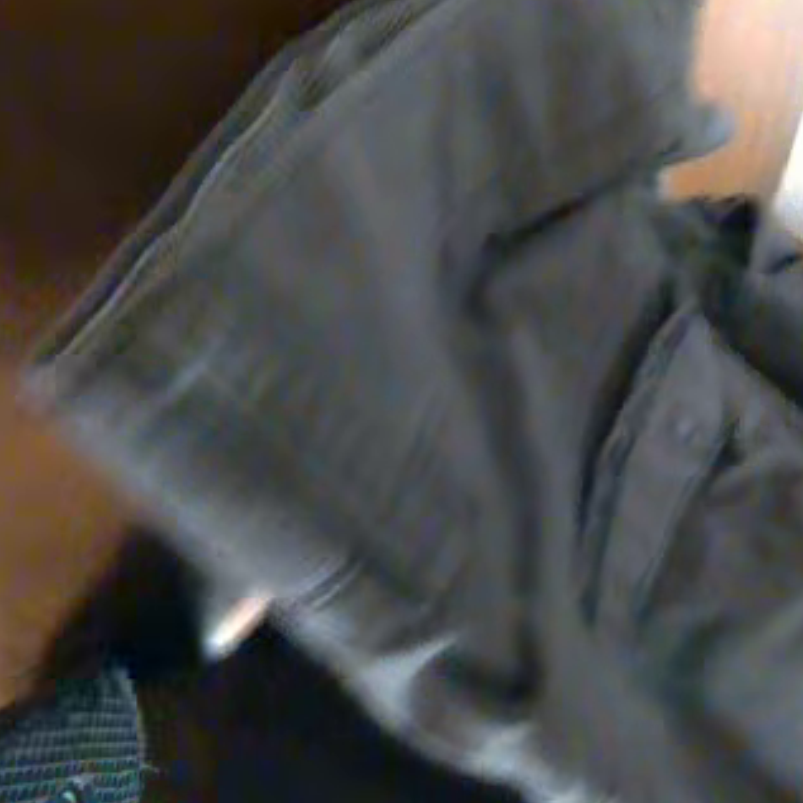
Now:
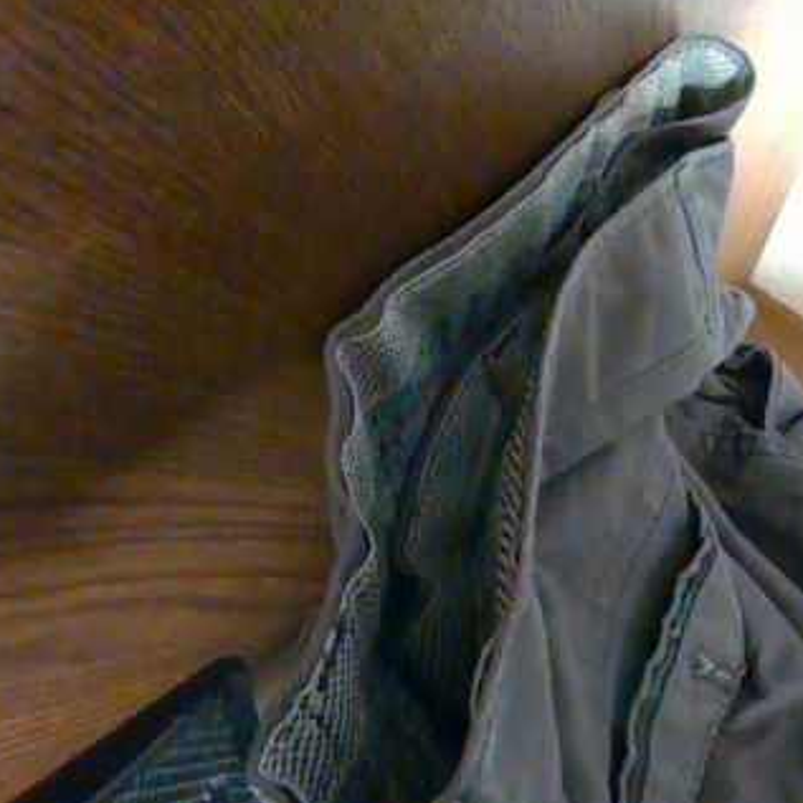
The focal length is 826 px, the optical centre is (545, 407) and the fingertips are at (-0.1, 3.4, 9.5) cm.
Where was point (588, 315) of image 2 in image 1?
[527, 53]
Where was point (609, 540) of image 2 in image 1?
[581, 295]
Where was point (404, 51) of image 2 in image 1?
out of view
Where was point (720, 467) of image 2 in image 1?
[711, 307]
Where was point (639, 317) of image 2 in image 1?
[588, 65]
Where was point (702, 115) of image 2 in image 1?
out of view
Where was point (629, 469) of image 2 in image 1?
[600, 236]
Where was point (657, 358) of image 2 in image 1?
[614, 109]
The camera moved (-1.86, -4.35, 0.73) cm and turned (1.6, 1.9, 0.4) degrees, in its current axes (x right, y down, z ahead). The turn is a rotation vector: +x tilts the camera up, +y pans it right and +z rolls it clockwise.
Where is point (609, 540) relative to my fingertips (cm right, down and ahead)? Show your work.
Match in image 1: (581, 295)
Lens distortion: small
Without the rotation = (581, 295) rotated by (-1.6, -1.9, -0.4) degrees = (553, 318)
Disparity in y = 318 - 540 = -222 px
Pixels from centre = 318 - 407 = -89 px
Depth = (focal length * move down - pixels from centre * move ahead) / disparity = (826 * (-4.35) - (-89) * 0.73) / (-222) = (-3593.1 - (-64.97)) / (-222) = -3528.13 / (-222) = 15.9 cm
Right of the camera = (x - centre x) * depth / focal length = (609 - 545) * 15.9 / 826 = 1.2 cm
Down from the camera = (y - centre y) * depth / focal length = (540 - 407) * 15.9 / 826 = 2.6 cm
From the fingertips = (right, down, depth) - fingertips = (1.2, 2.6, 15.9) - (-0.1, 3.4, 9.5) = (1.3, -0.8, 6.4) cm
Between the fingers? no
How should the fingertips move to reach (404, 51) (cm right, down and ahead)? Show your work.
Match in image 1: out of view, so can't triangulate
Depth by eye ~ 12.1 cm
Right of the camera = (x - centre x) * depth / focal length = (404 - 545) * 12.1 / 826 = -2.1 cm
Down from the camera = (y - centre y) * depth / focal length = (51 - 407) * 12.1 / 826 = -5.2 cm
From the fingertips = (right, down, depth) - fingertips = (-2.1, -5.2, 12.1) - (-0.1, 3.4, 9.5) = (-2.0, -8.6, 2.6) cm
Between the fingers? no
